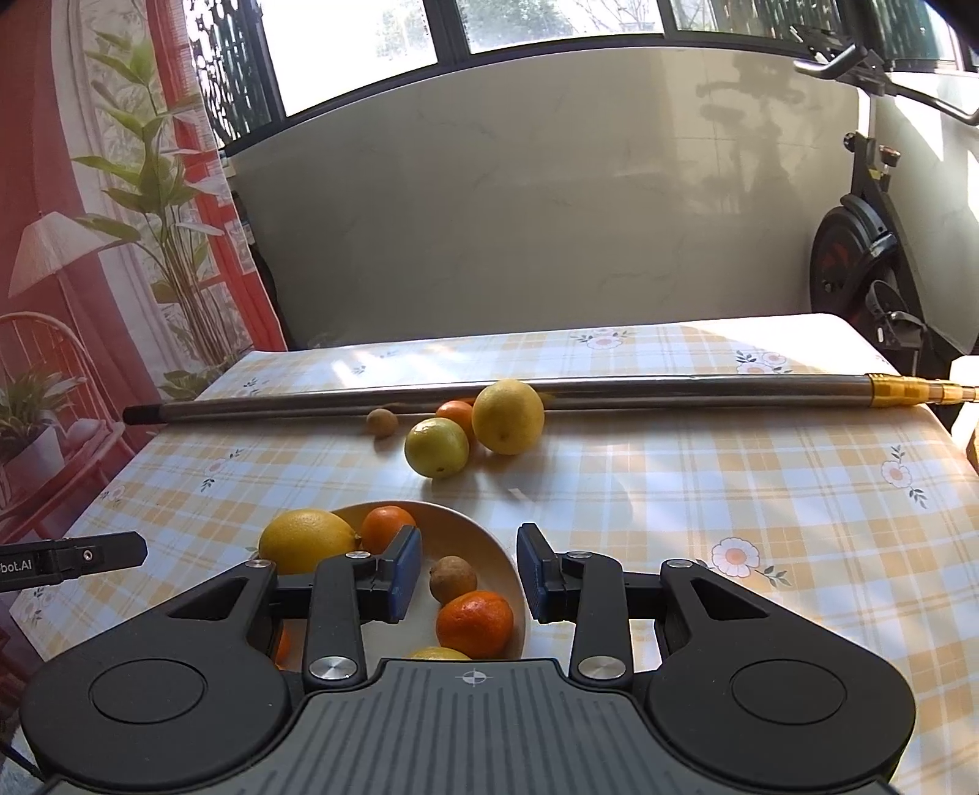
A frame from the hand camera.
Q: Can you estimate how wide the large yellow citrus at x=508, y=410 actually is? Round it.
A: 5 cm
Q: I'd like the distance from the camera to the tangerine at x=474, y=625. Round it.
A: 21 cm
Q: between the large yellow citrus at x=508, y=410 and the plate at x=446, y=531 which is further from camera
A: the large yellow citrus
